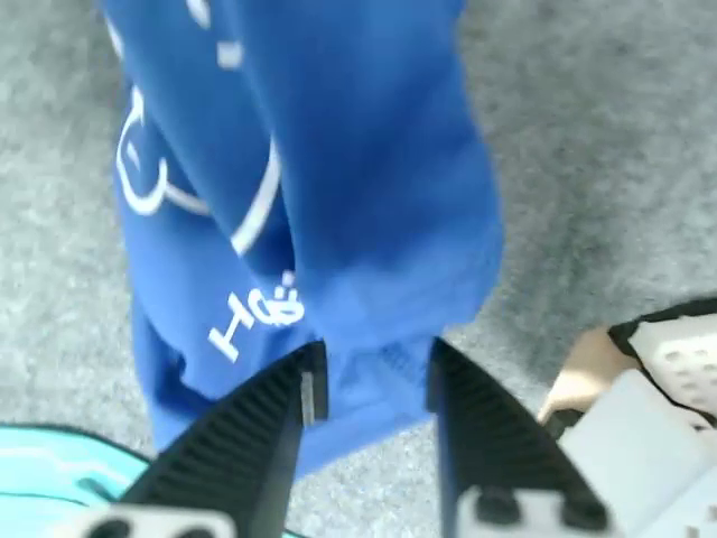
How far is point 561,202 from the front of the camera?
6.83 inches

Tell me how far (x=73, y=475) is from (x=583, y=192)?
0.223m

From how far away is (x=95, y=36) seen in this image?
133mm

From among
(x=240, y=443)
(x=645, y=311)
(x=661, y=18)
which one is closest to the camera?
(x=240, y=443)

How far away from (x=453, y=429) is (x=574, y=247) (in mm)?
111

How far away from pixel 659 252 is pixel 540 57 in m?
0.090

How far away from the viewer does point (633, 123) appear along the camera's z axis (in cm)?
16.2

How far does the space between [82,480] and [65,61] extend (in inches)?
6.45

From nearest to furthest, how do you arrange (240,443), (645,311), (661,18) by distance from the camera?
(240,443) < (661,18) < (645,311)

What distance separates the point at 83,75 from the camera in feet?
0.450

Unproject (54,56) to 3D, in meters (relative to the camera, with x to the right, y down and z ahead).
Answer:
(-0.078, -0.055, 0.135)

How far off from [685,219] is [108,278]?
202mm

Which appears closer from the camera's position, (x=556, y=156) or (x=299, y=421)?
(x=299, y=421)

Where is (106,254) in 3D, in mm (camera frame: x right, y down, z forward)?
(-77, -3, 164)

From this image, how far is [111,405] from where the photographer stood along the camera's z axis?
195 mm

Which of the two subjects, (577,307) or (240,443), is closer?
(240,443)

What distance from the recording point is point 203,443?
3.70 inches

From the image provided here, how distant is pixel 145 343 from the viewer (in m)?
0.177

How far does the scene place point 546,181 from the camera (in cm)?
16.9

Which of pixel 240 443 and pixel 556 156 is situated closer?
pixel 240 443

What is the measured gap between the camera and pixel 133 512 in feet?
0.241

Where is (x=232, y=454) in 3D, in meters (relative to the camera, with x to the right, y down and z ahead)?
(-0.021, 0.034, 0.092)

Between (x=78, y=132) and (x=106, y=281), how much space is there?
0.163 ft
